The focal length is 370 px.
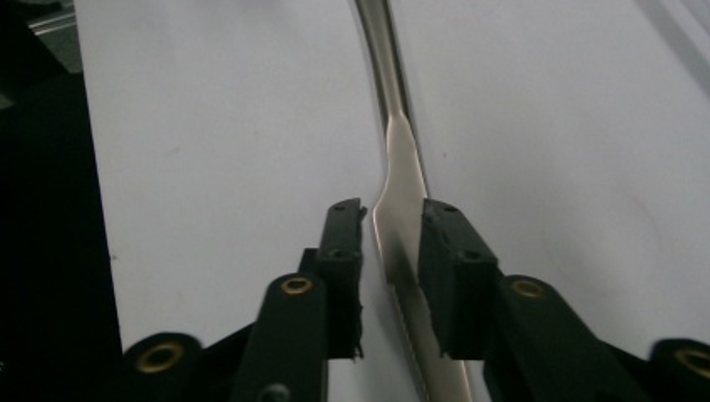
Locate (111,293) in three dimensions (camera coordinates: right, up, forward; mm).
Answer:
(-88, -34, 130)

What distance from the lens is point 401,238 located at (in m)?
0.111

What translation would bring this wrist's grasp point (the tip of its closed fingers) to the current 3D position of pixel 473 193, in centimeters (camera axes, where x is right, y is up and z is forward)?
(3.4, 0.9, 2.0)

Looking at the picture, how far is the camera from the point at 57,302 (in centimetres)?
13.1

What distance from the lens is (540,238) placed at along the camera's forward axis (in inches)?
4.99

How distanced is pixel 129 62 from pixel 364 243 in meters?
0.136

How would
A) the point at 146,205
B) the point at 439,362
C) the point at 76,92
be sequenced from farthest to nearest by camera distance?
the point at 76,92 → the point at 146,205 → the point at 439,362

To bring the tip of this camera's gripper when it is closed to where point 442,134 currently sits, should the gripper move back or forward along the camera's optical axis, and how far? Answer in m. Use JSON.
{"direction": "forward", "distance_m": 0.028}

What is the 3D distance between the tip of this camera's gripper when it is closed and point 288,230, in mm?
38

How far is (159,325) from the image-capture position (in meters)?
0.125

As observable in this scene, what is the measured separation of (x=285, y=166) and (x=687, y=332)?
14.5cm

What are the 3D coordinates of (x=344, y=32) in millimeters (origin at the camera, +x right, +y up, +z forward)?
(-5, 73, 158)

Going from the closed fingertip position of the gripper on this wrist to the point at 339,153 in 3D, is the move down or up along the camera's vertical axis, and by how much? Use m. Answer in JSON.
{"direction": "up", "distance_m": 0.025}

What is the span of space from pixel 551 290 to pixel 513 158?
3.16 inches

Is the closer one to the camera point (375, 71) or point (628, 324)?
point (628, 324)

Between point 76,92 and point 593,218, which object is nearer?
point 593,218

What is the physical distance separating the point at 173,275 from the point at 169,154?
0.159ft

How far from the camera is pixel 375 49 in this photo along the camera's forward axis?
0.154 metres

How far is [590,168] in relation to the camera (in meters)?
0.133

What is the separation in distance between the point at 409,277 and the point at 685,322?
93 mm

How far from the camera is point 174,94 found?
0.153 m

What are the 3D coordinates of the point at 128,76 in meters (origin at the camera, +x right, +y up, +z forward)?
(-0.099, 0.054, 0.158)

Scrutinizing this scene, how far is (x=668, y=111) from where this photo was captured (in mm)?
138

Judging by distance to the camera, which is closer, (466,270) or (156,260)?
(466,270)

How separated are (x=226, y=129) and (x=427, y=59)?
8.7 cm

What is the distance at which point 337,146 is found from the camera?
14.1 cm

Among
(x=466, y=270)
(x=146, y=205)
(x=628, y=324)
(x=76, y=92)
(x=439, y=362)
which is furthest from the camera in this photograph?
(x=76, y=92)
